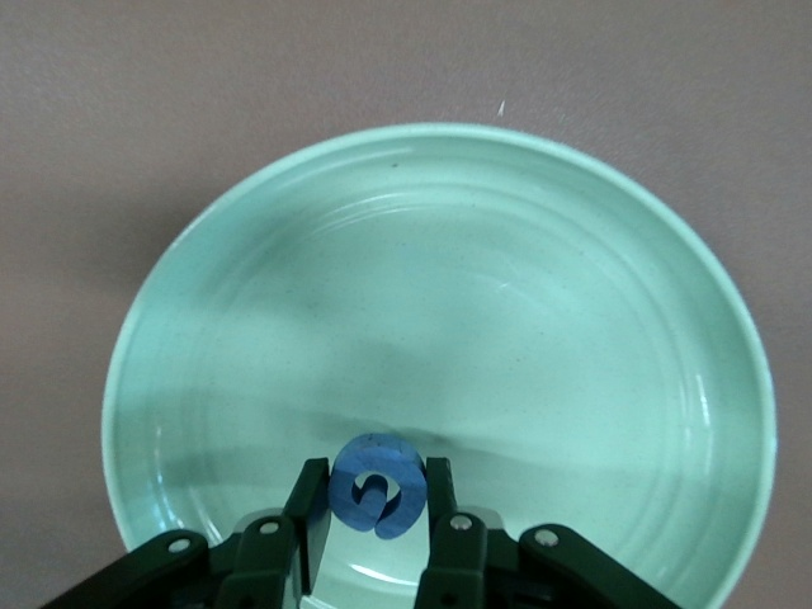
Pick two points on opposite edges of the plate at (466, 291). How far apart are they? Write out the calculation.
Real span ≈ 18.5 cm
Edges: (127, 317), (770, 386)
Span in the image = √((770 − 127)² + (386 − 317)²) = 647 px
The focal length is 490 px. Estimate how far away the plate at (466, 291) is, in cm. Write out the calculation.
Depth = focal length × real span ÷ span in the image = 490 × 18.5 ÷ 647 = 14.0 cm
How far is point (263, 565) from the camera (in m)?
0.098
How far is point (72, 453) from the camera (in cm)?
17.3
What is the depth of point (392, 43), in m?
0.145
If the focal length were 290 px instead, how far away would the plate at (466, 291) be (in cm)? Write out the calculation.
Depth = focal length × real span ÷ span in the image = 290 × 18.5 ÷ 647 = 8.3 cm
